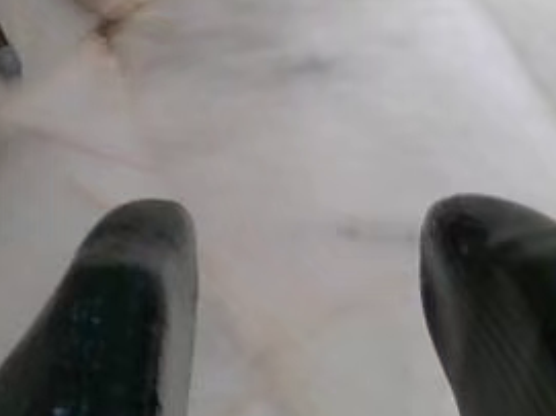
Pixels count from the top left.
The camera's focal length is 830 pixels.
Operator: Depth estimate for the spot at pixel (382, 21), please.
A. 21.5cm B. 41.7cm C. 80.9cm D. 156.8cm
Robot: C
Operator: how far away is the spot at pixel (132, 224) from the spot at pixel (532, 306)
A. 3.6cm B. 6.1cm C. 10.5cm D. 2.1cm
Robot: A
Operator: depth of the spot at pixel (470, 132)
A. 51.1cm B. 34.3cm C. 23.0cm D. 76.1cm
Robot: D
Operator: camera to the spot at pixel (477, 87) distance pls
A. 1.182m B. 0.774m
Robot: B
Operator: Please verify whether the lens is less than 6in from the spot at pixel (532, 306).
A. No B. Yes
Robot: B
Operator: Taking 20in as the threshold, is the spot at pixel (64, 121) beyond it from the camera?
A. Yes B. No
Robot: A
